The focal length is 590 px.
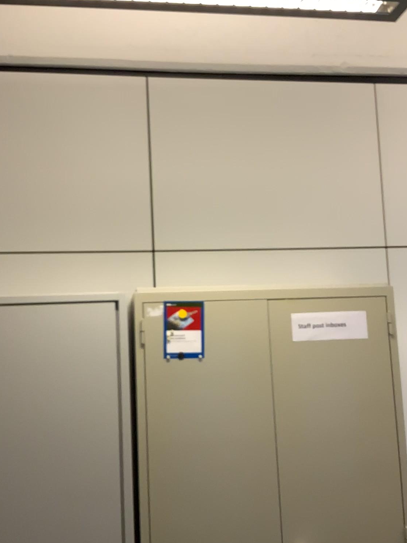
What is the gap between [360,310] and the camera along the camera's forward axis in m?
2.24

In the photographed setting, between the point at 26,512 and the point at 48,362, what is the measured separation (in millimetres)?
500

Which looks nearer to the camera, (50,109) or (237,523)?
(237,523)

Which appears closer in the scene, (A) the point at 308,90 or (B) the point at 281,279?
(B) the point at 281,279

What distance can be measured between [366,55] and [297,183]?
0.76 metres

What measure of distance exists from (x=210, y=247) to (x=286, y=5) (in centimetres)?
117

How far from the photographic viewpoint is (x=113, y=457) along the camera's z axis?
200 cm

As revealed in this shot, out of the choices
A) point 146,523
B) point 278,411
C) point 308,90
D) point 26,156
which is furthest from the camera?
point 308,90

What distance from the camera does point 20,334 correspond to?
2.02 meters

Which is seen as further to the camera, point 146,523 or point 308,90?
point 308,90

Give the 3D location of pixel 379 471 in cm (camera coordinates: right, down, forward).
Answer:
(65, 74, 216)

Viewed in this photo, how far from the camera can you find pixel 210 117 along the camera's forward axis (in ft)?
9.19

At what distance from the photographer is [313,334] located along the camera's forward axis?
2.20 meters

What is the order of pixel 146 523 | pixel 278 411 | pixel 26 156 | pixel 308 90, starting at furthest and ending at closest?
pixel 308 90 > pixel 26 156 > pixel 278 411 > pixel 146 523

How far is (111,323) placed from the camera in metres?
2.08

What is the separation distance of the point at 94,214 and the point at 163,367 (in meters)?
0.89

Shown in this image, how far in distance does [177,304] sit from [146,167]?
2.78ft

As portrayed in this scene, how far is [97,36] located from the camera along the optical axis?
108 inches

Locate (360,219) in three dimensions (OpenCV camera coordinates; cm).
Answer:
(76, -25, 285)

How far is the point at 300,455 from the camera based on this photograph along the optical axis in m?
2.12

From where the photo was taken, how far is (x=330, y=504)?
212 cm

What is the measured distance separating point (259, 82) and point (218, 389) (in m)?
1.54

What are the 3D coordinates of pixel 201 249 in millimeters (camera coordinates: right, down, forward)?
(-8, -99, 2707)
